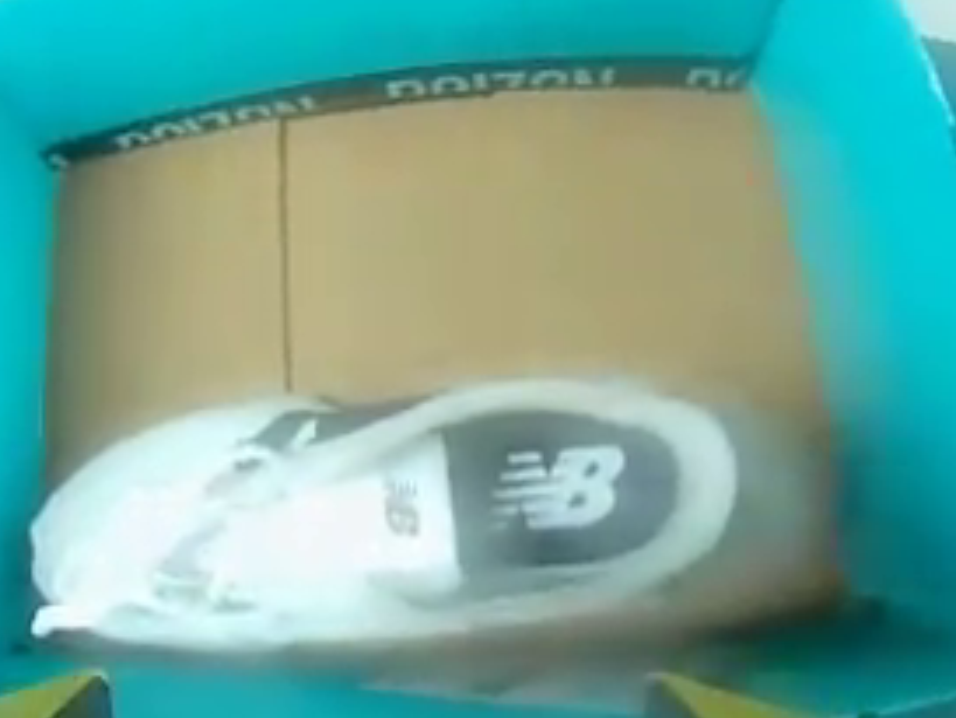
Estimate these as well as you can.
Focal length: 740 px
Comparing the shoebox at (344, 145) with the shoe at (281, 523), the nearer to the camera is the shoe.
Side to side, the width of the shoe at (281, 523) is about 8 cm.
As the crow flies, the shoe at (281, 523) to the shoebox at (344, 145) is 21 cm.
